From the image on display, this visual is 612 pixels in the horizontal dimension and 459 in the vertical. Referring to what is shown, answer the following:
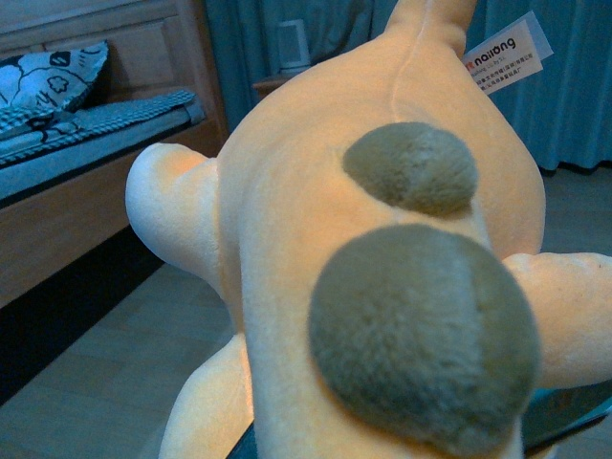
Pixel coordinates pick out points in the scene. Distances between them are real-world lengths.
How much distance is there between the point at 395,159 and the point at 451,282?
2.4 centimetres

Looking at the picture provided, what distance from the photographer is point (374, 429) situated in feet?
0.187

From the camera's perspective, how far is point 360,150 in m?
0.073

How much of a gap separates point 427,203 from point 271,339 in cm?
3.7

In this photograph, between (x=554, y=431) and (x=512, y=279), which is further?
(x=554, y=431)

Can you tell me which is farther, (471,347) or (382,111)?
(382,111)

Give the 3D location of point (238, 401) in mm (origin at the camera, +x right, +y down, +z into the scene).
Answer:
(-18, 44, 100)

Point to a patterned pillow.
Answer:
(47, 81)

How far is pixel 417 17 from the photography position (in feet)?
0.519

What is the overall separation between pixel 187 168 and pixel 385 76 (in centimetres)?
7.5

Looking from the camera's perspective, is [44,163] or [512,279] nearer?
[512,279]

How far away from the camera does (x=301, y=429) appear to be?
5.9 cm

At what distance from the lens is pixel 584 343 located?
94 millimetres

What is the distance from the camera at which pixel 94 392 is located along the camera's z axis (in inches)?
34.24

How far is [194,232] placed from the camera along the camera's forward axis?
4.80 inches

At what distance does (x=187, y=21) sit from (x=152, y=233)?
45.69 inches

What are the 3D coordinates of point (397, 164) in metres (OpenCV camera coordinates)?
(0.016, -0.012, 0.067)

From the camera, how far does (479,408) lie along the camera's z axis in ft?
0.169
